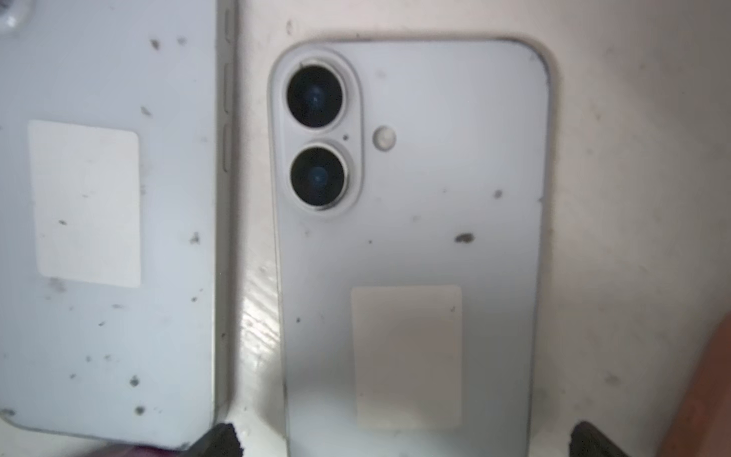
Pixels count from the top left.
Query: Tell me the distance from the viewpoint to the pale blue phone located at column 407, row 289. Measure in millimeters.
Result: 97mm from the camera.
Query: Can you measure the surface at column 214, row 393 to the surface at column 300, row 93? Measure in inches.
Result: Close to 3in.
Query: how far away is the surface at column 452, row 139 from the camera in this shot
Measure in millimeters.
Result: The depth is 90mm.
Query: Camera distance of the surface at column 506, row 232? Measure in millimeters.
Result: Looks like 91mm.
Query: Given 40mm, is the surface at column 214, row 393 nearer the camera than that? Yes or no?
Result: no
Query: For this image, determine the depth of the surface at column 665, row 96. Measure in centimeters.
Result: Estimated at 8cm.
